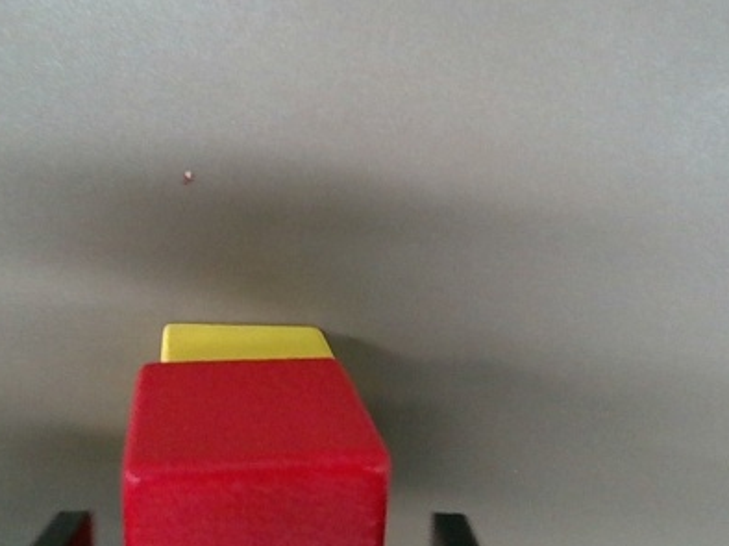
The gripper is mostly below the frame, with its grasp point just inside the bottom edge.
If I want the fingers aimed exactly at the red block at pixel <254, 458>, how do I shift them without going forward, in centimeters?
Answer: 0.0 left, 2.7 up
